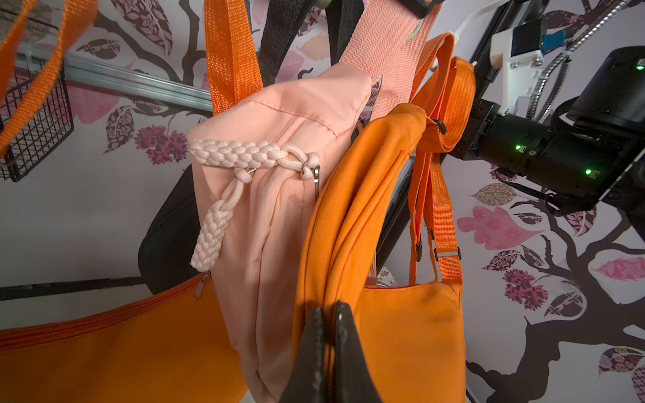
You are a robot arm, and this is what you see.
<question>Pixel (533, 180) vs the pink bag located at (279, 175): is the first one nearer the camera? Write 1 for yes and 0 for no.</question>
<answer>0</answer>
